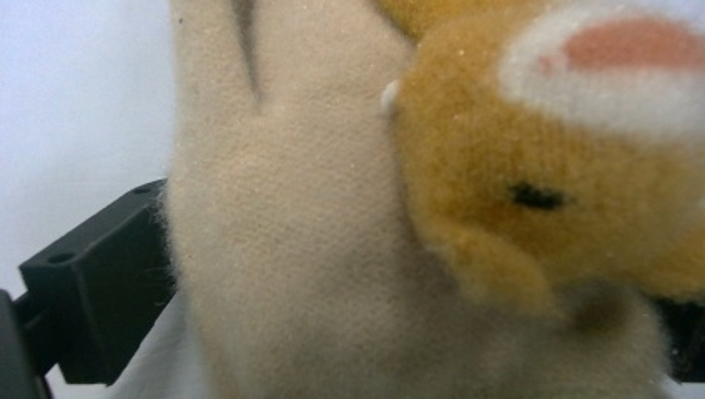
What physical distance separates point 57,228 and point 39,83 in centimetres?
4.4

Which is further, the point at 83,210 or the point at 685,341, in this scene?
the point at 83,210

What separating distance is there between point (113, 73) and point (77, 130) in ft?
0.065

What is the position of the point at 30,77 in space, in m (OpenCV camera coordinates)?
(-0.094, -0.036, 0.105)

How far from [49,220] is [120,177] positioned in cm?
2.1

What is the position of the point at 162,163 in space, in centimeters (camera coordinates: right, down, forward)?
(-5.4, -1.0, 10.1)

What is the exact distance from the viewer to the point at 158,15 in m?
0.111

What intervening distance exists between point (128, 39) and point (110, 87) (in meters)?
0.017

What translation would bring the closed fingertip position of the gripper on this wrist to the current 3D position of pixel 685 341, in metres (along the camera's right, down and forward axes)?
(0.043, 0.021, -0.055)

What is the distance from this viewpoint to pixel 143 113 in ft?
0.340

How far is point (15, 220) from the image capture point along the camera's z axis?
0.314ft

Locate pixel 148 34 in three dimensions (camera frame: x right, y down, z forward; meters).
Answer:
(-0.063, -0.051, 0.110)

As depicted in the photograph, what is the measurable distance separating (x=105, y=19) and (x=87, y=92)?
0.083ft

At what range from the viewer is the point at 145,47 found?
4.28 inches

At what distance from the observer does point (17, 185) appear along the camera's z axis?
0.320 ft

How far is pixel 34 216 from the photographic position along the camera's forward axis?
96 mm

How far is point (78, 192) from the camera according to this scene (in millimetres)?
98

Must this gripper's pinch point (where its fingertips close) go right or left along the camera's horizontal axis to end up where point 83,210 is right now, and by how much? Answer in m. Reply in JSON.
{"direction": "left", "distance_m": 0.083}

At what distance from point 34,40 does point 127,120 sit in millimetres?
40

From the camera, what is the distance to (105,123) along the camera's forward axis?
10.2 cm

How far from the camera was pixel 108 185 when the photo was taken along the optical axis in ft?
0.323
